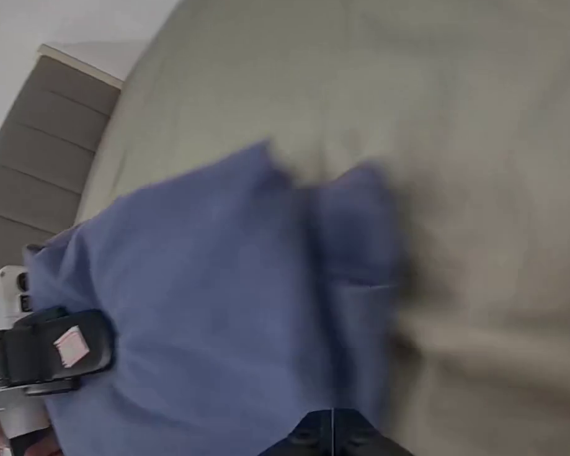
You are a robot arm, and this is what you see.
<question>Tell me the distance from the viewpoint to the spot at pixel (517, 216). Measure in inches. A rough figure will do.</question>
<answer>4 inches</answer>
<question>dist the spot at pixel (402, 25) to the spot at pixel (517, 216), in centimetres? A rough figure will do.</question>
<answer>13 centimetres</answer>
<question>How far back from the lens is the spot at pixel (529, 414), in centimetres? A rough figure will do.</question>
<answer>8 centimetres</answer>
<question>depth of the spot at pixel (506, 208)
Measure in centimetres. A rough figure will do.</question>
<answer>11 centimetres</answer>
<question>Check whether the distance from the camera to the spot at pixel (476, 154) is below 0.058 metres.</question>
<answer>No</answer>
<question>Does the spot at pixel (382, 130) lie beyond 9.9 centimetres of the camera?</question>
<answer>Yes</answer>
